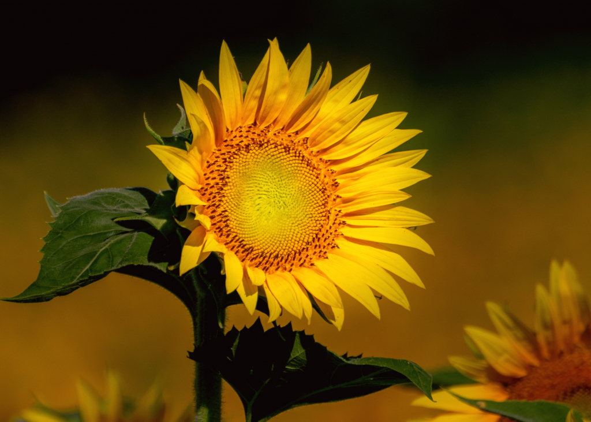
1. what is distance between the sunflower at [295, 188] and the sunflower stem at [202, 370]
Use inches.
5.2in
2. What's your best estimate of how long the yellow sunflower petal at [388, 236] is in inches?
2.3in
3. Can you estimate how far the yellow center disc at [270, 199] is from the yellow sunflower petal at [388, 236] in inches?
3.2in
